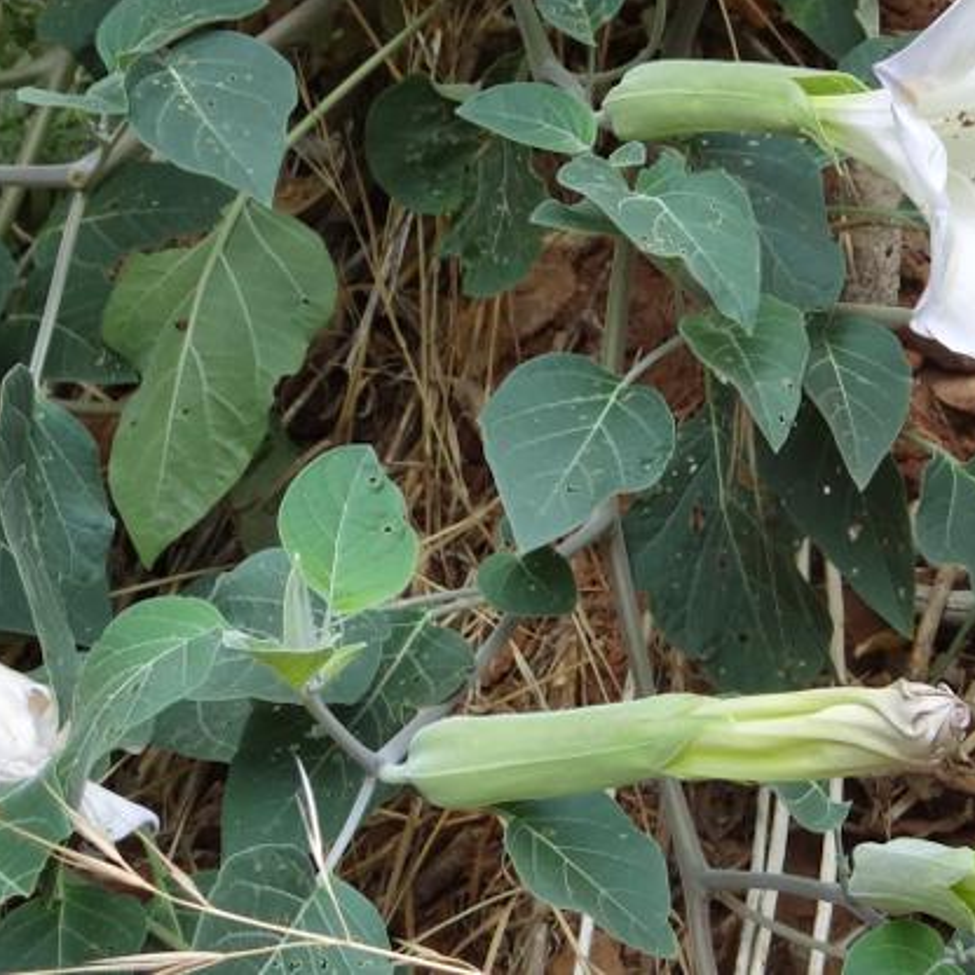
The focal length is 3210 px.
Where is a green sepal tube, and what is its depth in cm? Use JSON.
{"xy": [718, 99], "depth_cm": 93.8}
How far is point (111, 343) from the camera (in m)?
1.118
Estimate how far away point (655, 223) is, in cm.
91.3
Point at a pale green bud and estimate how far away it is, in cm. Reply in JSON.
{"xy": [683, 744], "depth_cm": 86.4}
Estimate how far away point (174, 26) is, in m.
0.974
